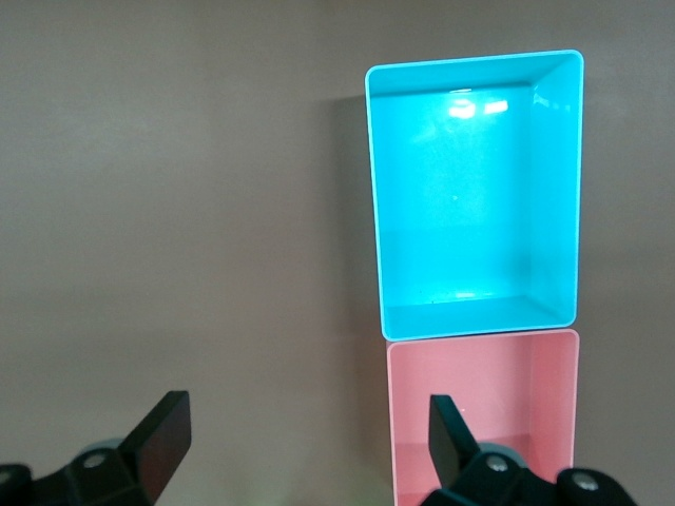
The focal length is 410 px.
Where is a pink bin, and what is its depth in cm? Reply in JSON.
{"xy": [509, 382], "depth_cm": 62.7}
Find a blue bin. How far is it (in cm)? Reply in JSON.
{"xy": [477, 136], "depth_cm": 55.9}
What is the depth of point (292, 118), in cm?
55.2
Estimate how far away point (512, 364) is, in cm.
62.2
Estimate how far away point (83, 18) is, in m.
0.525
